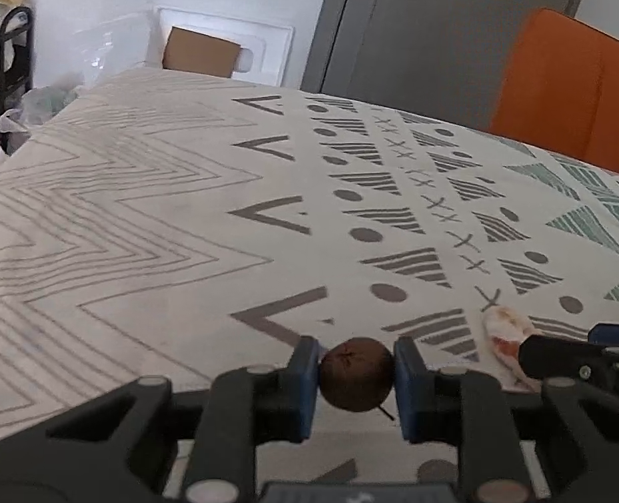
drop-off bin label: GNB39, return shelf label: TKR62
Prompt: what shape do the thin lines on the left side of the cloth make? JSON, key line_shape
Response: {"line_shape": "zigzag"}

Prompt: Camera distance of the small round dark-brown fruit seen at 356,374? Use a full sentence.
Response: In this image, the depth of the small round dark-brown fruit seen at 356,374 is roughly 12.9 centimetres.

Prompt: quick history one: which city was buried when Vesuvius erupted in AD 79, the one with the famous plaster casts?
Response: It was Pompeii.

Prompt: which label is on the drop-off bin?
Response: The drop-off bin's label is GNB39.

Prompt: Using depth, how far is the small round dark-brown fruit seen at 356,374 from the zigzag-patterned tablecloth seen at 111,212? Use a full sentence.
Response: The small round dark-brown fruit seen at 356,374 and the zigzag-patterned tablecloth seen at 111,212 sit about 17.0 centimetres from each other.

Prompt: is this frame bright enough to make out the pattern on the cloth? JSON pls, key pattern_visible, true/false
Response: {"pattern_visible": true}

Prompt: What's the camera depth reading for the zigzag-patterned tablecloth seen at 111,212? Use a full sentence.
Response: The camera sees the zigzag-patterned tablecloth seen at 111,212 at a depth of 24.3 centimetres.

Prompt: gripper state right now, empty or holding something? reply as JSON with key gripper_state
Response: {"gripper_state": "holding something"}

